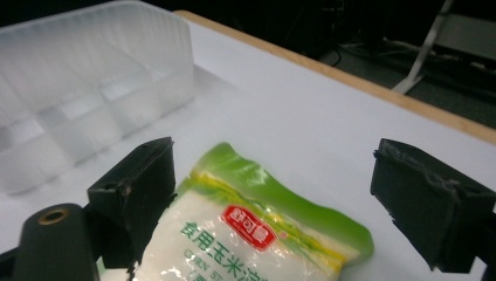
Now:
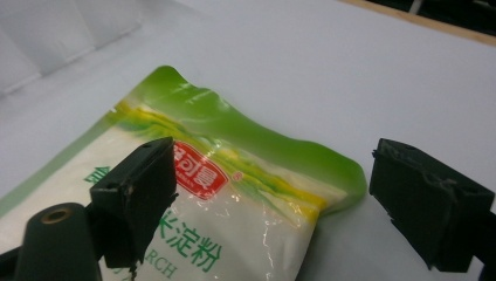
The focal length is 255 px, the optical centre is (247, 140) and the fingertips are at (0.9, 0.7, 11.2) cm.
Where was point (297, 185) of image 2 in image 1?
[325, 245]
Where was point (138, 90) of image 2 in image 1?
[203, 160]
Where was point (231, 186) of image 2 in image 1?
[279, 242]
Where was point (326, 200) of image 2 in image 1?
[346, 257]
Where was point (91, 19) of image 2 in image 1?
[163, 97]
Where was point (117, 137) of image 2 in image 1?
[195, 199]
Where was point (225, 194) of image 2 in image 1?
[275, 248]
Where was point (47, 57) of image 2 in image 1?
[128, 126]
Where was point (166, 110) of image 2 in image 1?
[225, 177]
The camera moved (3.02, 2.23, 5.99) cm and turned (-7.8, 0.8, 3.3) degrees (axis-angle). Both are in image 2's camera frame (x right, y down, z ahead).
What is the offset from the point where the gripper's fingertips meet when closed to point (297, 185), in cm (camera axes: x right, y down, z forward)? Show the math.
Same point in image 1: (325, 245)
Lens distortion: small
Without the rotation = (325, 245) rotated by (7.8, -0.8, -3.3) degrees = (322, 202)
Parallax in x = 322 - 297 = 25 px
Pixels from centre = 322 - 247 = 75 px
Depth = (focal length * move right - pixels from centre * move ahead) / parallax = (255 * 3.02 - 75 * 5.99) / 25 = (770.1 - 449.25) / 25 = 320.85 / 25 = 12.8 cm
Right of the camera = (x - centre x) * depth / focal length = (297 - 247) * 12.8 / 255 = 2.5 cm
Down from the camera = (y - centre y) * depth / focal length = (185 - 140) * 12.8 / 255 = 2.3 cm
From the fingertips = (right, down, depth) - fingertips = (2.5, 2.3, 12.8) - (0.9, 0.7, 11.2) = (1.6, 1.6, 1.6) cm
Between the fingers? no
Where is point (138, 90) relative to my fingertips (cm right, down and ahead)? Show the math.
Same point in image 1: (203, 160)
Lens distortion: small
Without the rotation = (203, 160) rotated by (7.8, -0.8, -3.3) degrees = (200, 128)
Parallax in x = 200 - 138 = 62 px
Pixels from centre = 200 - 247 = -47 px
Depth = (focal length * move right - pixels from centre * move ahead) / parallax = (255 * 3.02 - (-47) * 5.99) / 62 = (770.1 - (-281.53)) / 62 = 1051.63 / 62 = 17.0 cm
Right of the camera = (x - centre x) * depth / focal length = (138 - 247) * 17.0 / 255 = -7.3 cm
Down from the camera = (y - centre y) * depth / focal length = (90 - 140) * 17.0 / 255 = -3.3 cm
From the fingertips = (right, down, depth) - fingertips = (-7.3, -3.3, 17.0) - (0.9, 0.7, 11.2) = (-8.2, -4.0, 5.8) cm
Between the fingers? no
